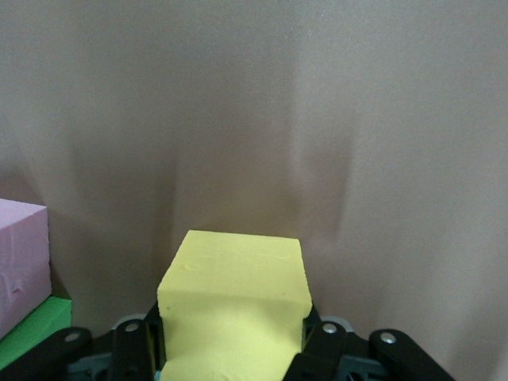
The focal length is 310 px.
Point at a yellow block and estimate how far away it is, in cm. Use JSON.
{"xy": [233, 295], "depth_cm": 11.6}
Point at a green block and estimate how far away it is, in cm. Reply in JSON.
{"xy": [50, 317], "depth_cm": 17.7}
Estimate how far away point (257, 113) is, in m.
0.153
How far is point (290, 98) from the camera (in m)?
0.150
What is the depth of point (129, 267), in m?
0.182
